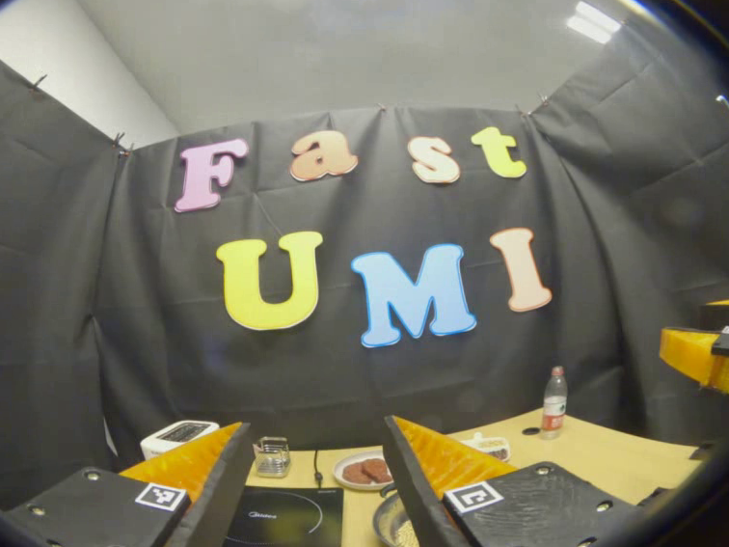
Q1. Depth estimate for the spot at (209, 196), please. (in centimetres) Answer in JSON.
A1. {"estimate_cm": 100.5}

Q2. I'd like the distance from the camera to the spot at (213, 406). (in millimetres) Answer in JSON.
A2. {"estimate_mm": 828}

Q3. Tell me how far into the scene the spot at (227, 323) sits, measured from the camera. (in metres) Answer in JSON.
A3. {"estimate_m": 0.892}

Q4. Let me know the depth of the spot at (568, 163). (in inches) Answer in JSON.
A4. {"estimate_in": 40.0}

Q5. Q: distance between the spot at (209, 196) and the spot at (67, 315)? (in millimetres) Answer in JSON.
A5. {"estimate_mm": 727}

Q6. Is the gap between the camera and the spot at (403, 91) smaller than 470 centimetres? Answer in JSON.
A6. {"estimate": true}

